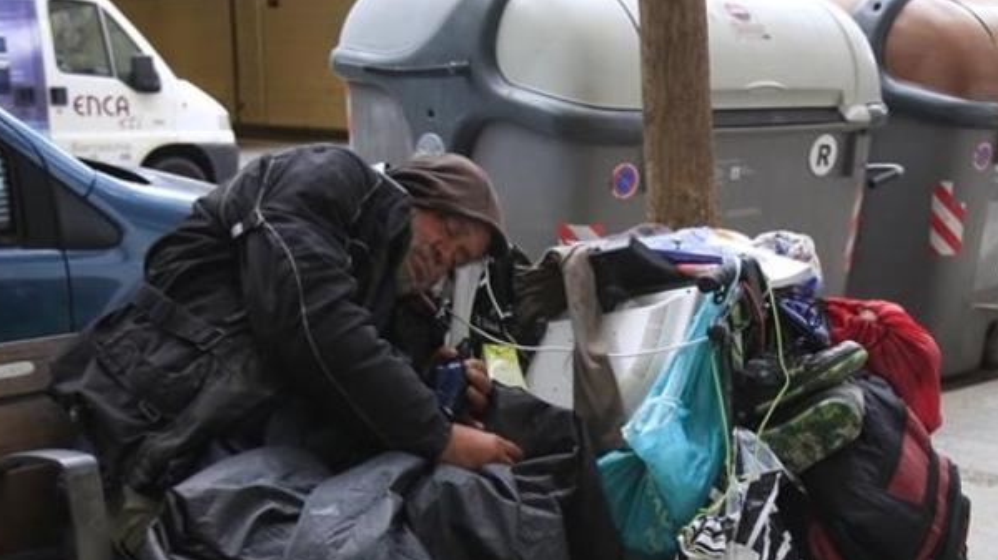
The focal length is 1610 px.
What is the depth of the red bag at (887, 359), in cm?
378.5
